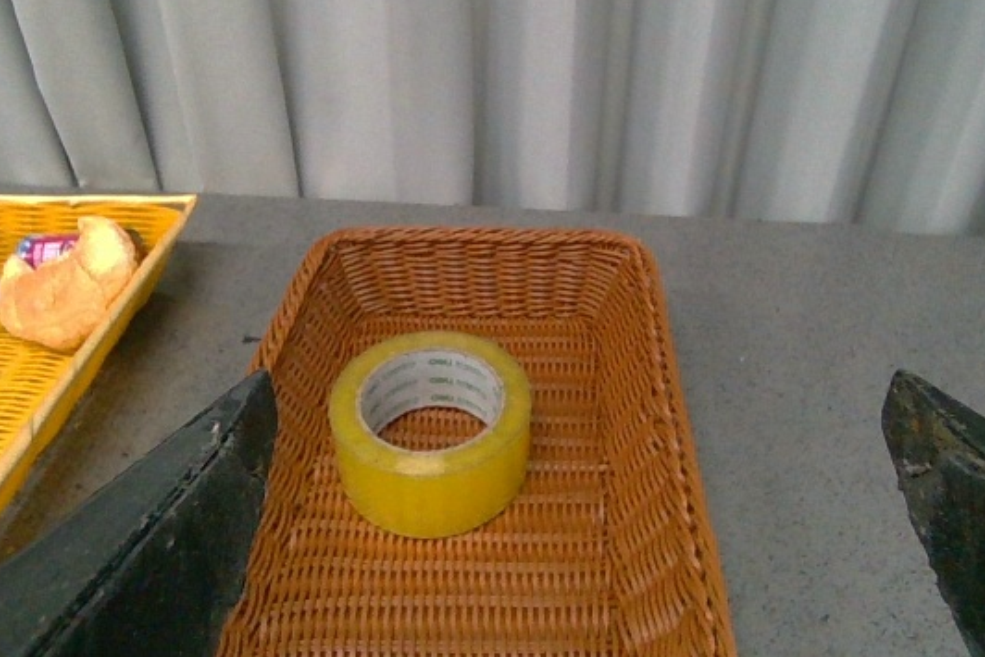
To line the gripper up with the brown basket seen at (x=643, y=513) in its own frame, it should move 6.2 centimetres right and 24.6 centimetres down.
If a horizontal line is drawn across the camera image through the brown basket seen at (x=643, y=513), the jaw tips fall above it.
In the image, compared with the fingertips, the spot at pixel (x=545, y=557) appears lower.
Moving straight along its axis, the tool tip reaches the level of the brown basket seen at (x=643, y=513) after 17.4 centimetres.
